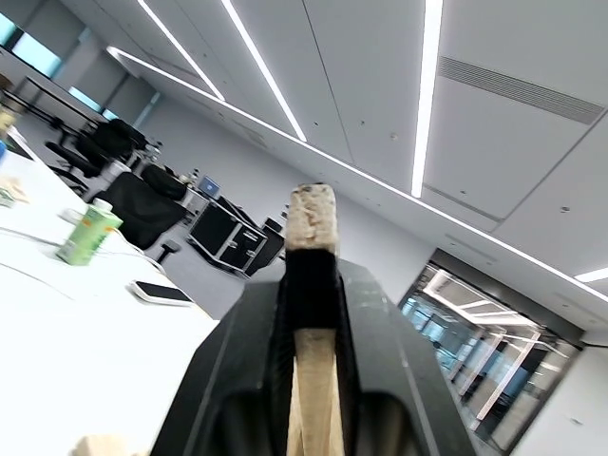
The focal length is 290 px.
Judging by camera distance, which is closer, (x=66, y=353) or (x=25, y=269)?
(x=66, y=353)

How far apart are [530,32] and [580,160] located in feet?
3.623

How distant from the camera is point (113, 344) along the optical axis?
0.456m

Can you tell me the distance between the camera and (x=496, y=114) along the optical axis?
89.60 inches

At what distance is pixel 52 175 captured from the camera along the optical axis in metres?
1.040

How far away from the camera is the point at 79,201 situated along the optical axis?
0.962 metres

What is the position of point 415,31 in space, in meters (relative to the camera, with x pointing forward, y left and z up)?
(2.031, -0.745, 1.529)

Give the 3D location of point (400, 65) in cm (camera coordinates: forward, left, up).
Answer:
(235.7, -73.9, 150.0)

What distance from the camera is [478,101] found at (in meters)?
2.265

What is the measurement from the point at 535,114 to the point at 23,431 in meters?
2.864

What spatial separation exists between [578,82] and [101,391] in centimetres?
260.9

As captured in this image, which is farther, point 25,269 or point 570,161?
point 570,161

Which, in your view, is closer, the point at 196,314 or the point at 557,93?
the point at 196,314

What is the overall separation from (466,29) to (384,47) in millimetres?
641

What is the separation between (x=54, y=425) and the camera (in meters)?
0.289

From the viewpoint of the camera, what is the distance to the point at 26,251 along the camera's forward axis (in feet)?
1.749

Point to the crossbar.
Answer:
(313,371)

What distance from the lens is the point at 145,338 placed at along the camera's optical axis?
0.520 meters
